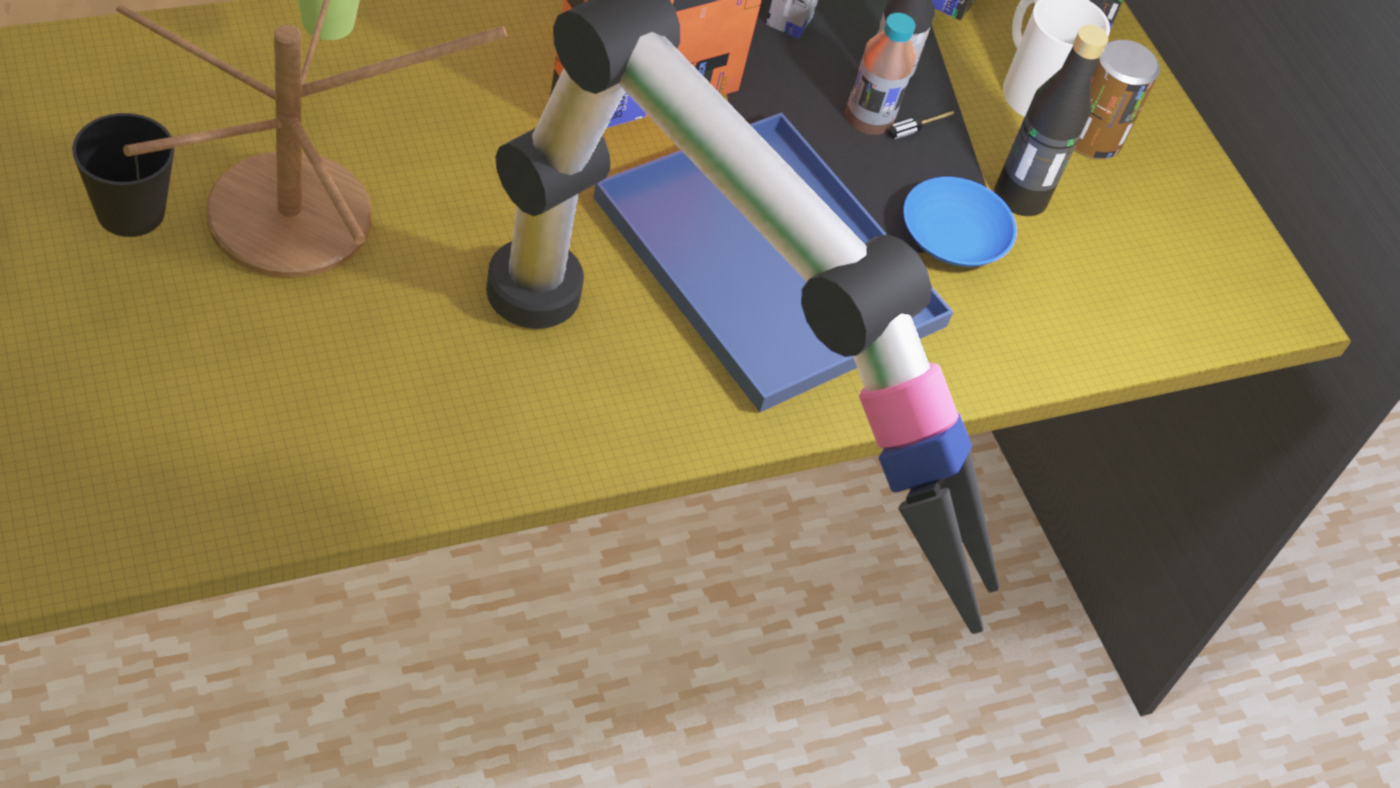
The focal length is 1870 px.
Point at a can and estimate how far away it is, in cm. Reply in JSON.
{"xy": [1117, 97], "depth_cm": 196.9}
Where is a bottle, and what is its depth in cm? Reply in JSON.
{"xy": [1051, 128], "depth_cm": 187.5}
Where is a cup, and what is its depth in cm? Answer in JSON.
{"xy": [111, 163], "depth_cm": 167.7}
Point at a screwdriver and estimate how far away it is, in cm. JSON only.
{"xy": [911, 126], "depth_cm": 200.9}
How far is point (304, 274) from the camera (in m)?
1.763
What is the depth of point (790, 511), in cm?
281.3
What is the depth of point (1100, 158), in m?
2.042
